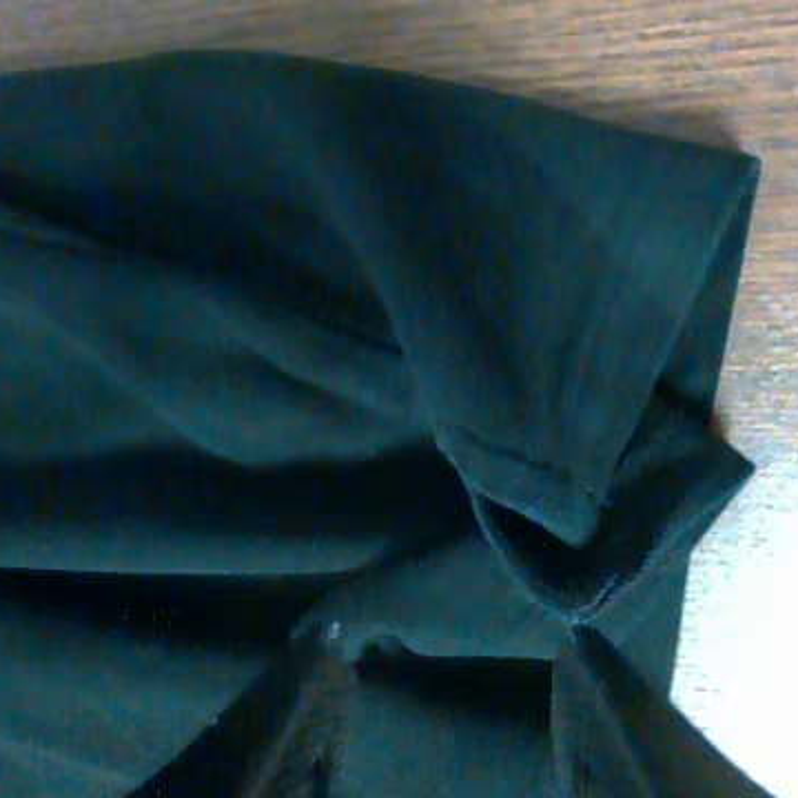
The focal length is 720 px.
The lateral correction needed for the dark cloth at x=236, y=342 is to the left.
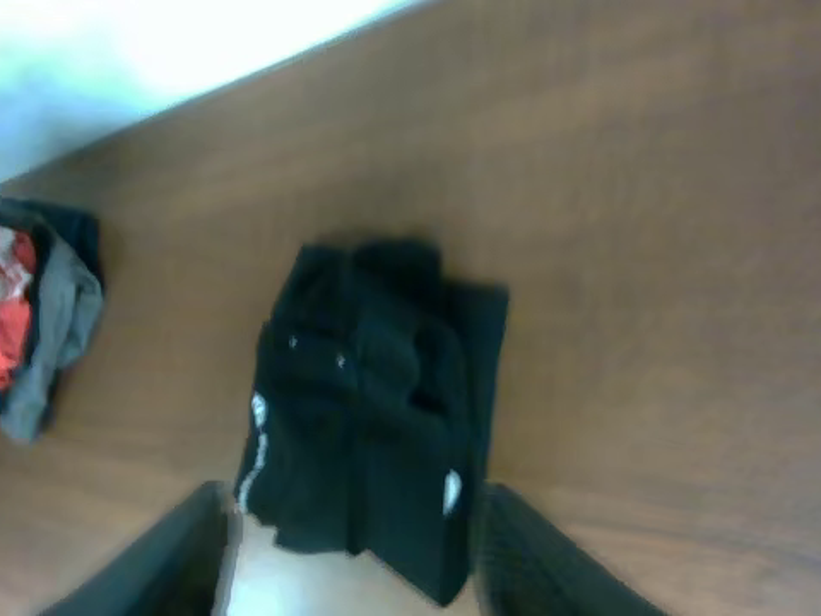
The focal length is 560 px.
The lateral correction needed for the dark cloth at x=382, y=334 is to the right.
